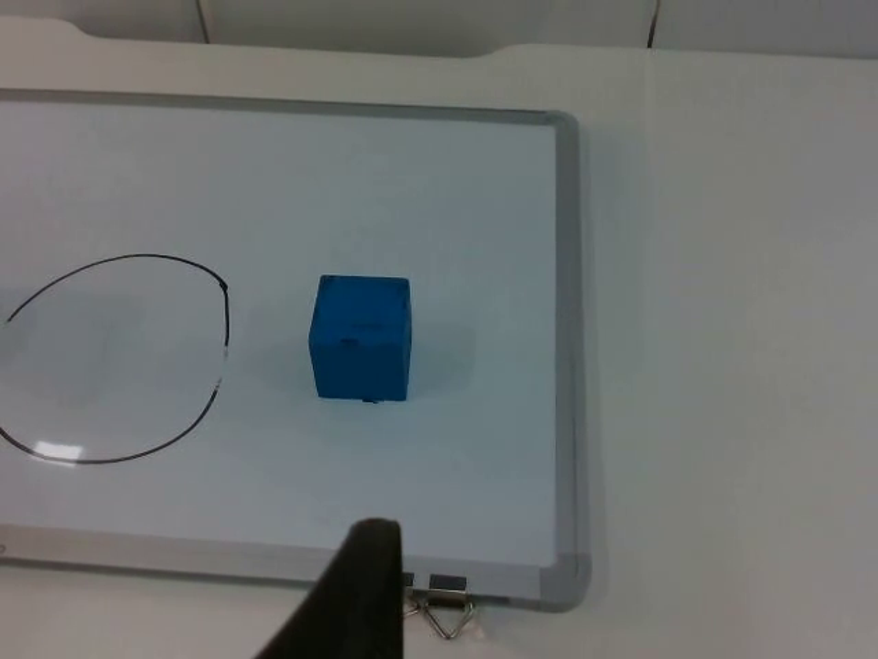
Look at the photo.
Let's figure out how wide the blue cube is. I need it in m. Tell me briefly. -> The physical width of the blue cube comes out to 0.053 m.
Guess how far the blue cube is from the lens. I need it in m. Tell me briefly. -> Seen from the camera, the blue cube lies at a depth of 0.426 m.
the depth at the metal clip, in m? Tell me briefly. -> From the viewpoint of this photo, the metal clip is 0.397 m away.
